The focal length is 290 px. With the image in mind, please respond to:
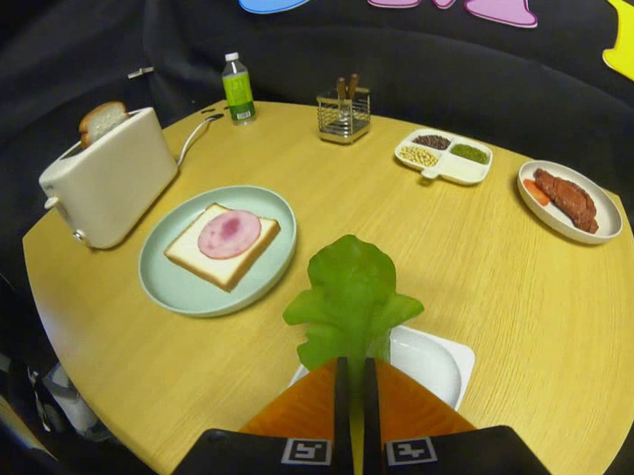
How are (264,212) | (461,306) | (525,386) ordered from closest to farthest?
(525,386) < (461,306) < (264,212)

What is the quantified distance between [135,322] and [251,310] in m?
0.151

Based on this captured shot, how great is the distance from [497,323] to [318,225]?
250 millimetres

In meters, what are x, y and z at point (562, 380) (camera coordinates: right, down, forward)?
(0.227, 0.158, 0.170)

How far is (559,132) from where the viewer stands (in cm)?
42.7

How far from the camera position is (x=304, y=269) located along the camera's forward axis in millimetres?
320

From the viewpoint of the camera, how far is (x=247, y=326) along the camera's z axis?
0.889 ft

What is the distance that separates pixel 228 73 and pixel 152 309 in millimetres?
590

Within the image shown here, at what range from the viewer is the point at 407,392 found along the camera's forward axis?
4.01 inches

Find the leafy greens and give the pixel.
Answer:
(352, 294)

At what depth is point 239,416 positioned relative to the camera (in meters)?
0.201

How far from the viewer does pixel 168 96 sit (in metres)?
0.960

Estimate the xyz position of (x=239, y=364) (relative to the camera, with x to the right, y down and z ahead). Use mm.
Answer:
(-76, 133, 241)

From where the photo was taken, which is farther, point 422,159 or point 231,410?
point 422,159

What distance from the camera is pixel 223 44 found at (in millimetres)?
699

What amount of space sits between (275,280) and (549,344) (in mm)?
292

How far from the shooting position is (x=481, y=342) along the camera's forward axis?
0.224m

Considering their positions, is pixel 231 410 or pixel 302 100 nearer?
pixel 231 410
